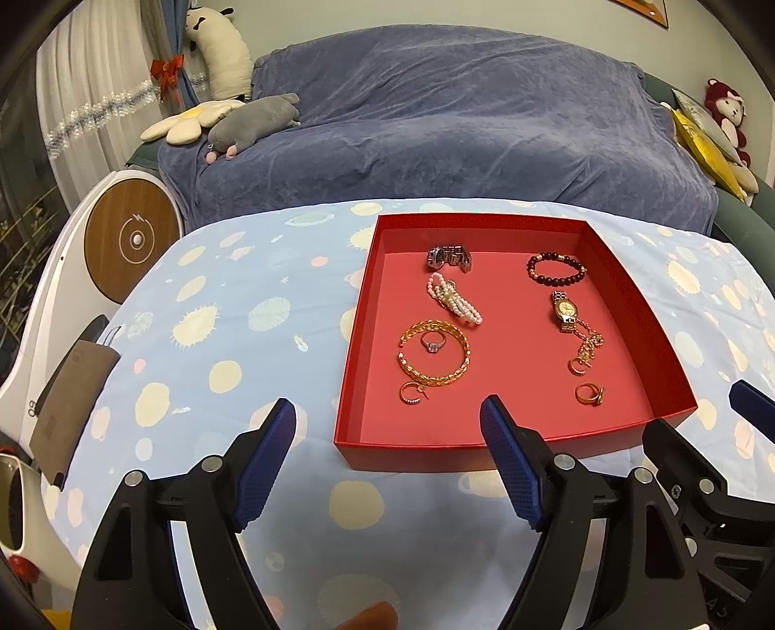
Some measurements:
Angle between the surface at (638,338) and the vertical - 0 degrees
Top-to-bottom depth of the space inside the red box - 4 cm
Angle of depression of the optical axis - 45 degrees
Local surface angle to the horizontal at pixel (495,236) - 82 degrees
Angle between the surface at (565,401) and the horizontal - 0 degrees
